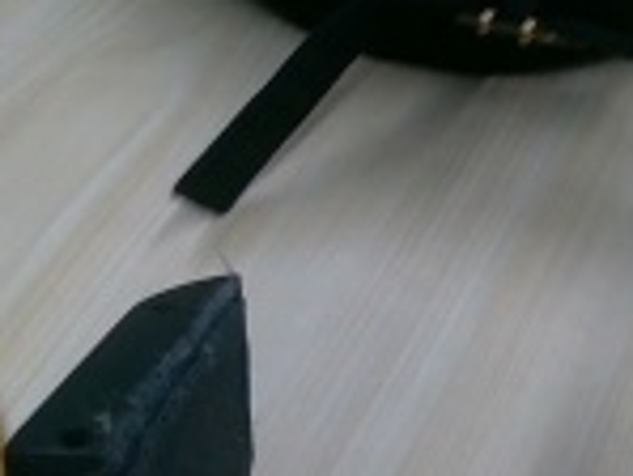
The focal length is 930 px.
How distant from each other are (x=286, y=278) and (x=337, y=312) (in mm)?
14

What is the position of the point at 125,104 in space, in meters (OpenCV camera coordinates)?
(-0.045, -0.032, 0.233)

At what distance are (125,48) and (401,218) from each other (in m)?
0.09

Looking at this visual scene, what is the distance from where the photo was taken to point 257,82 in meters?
0.23

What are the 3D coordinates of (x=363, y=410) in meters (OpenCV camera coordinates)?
(0.009, 0.033, 0.177)

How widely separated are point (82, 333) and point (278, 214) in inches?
1.88

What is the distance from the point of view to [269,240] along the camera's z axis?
0.20 meters

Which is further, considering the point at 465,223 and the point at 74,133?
the point at 74,133

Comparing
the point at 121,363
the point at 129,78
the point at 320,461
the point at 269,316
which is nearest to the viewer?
the point at 121,363

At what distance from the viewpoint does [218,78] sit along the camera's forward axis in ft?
0.77

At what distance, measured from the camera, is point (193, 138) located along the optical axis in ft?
0.74

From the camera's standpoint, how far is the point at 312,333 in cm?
18.8

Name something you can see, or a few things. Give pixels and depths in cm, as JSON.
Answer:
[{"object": "small brass buckle", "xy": [507, 27], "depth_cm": 21.1}]

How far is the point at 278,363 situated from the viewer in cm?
18.5

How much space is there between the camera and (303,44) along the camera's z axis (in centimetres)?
22.7

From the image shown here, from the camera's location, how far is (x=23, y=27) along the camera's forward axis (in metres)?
0.25

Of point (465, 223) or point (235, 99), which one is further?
point (235, 99)
